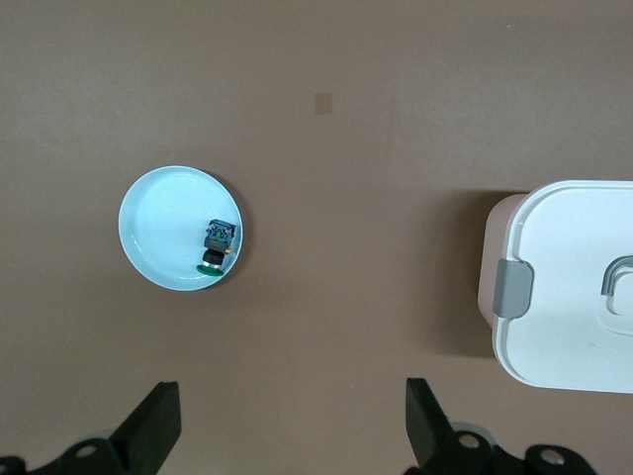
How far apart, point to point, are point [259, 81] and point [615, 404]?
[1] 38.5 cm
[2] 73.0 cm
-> 2
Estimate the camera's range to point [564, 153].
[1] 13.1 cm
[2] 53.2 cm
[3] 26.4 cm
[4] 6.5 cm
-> 2
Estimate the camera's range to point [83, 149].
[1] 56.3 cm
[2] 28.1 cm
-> 1
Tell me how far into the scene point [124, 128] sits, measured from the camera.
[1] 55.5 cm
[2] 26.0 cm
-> 1
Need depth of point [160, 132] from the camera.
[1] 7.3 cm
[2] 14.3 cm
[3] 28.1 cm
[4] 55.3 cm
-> 4
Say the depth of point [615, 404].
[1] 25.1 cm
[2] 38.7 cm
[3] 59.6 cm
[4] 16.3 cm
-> 3
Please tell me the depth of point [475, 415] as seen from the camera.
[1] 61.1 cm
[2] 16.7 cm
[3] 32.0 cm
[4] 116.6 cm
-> 1
